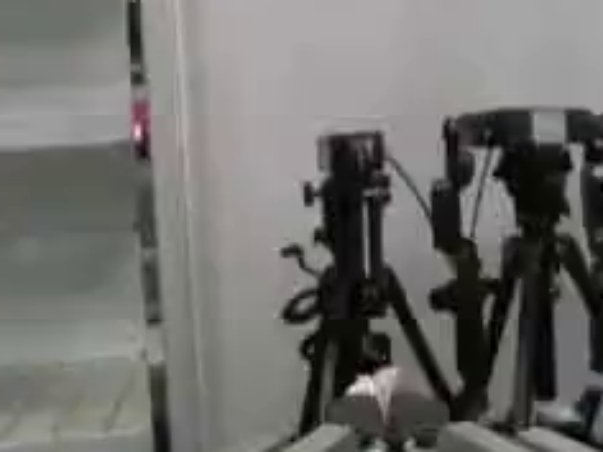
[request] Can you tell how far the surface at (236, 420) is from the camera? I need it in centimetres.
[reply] Maybe 155.1 centimetres.
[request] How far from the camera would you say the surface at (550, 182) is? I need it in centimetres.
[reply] Approximately 113.8 centimetres.
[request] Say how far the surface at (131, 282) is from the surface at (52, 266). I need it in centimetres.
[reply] 12.1 centimetres
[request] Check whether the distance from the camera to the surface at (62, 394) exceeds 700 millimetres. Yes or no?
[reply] Yes
